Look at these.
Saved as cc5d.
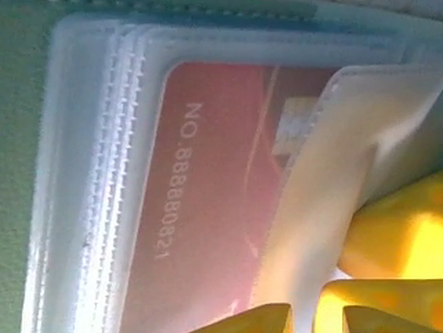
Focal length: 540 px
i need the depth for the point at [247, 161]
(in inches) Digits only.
3.7

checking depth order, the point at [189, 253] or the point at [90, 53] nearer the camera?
point at [90, 53]

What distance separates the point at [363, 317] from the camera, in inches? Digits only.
3.2

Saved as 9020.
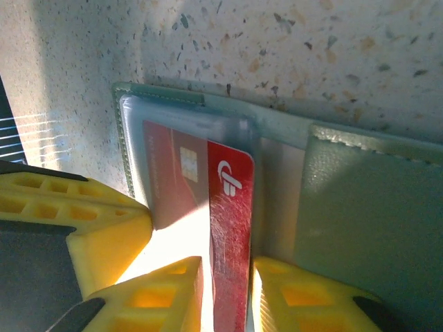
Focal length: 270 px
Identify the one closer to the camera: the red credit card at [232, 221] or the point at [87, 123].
red credit card at [232, 221]

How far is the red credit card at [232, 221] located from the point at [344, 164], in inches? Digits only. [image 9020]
1.5

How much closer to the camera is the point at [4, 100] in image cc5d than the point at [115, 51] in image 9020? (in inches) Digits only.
2.2

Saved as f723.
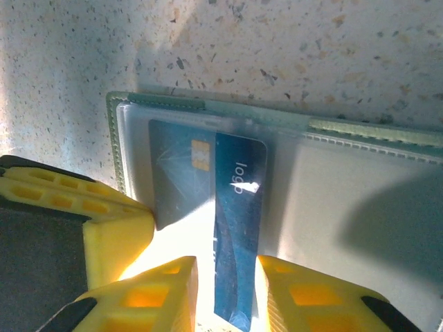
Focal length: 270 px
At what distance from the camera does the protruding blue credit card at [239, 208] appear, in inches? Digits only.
3.9

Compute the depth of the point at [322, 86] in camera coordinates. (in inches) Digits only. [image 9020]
2.5

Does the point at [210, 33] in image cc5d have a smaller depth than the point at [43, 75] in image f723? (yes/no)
Yes.

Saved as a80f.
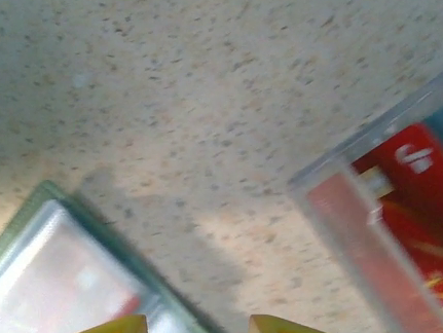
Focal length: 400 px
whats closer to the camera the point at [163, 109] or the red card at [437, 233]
red card at [437, 233]

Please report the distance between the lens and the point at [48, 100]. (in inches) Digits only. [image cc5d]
3.1

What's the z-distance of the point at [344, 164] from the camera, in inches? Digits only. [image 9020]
2.4

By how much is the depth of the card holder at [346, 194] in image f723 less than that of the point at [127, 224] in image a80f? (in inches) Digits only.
4.6

